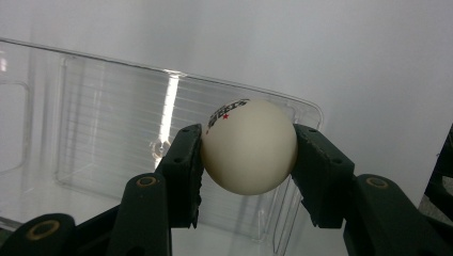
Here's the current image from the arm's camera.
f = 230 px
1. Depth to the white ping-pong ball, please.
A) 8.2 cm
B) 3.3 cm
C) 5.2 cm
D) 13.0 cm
A)
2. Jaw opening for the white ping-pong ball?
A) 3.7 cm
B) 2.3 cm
A)
